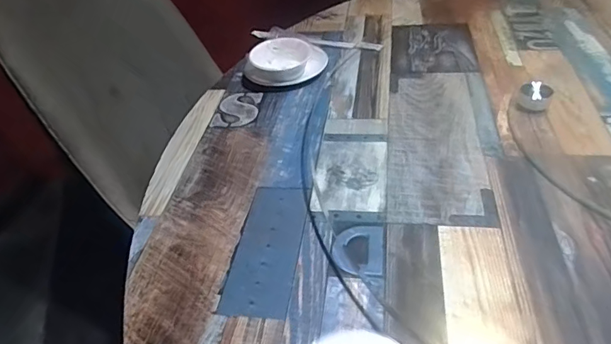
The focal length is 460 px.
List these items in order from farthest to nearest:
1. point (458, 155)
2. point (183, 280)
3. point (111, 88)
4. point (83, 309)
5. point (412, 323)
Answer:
point (83, 309), point (111, 88), point (458, 155), point (183, 280), point (412, 323)

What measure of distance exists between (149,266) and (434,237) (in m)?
0.347

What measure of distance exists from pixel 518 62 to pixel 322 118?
382 mm

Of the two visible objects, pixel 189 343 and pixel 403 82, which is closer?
pixel 189 343

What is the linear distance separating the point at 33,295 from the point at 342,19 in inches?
48.19

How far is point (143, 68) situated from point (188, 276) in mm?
679

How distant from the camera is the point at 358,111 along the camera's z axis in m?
0.755

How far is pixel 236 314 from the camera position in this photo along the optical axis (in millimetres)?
494

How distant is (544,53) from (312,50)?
1.397ft

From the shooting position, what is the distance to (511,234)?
0.531m

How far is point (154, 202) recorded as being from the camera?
2.125 feet

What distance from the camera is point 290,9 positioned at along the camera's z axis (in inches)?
60.82

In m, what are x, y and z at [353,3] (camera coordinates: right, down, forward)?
(0.119, -0.417, 1.128)

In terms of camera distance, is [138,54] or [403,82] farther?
[138,54]

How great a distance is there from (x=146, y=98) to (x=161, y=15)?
201mm

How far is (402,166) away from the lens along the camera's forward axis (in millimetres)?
639

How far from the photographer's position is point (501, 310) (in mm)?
458

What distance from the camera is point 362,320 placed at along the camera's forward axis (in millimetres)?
468

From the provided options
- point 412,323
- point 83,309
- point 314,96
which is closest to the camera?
point 412,323

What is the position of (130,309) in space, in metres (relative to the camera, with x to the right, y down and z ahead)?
(-0.198, 0.154, 0.514)

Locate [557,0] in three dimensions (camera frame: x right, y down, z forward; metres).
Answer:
(0.557, -0.380, 1.009)

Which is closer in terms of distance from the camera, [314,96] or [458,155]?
[458,155]

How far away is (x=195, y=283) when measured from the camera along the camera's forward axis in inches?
20.89
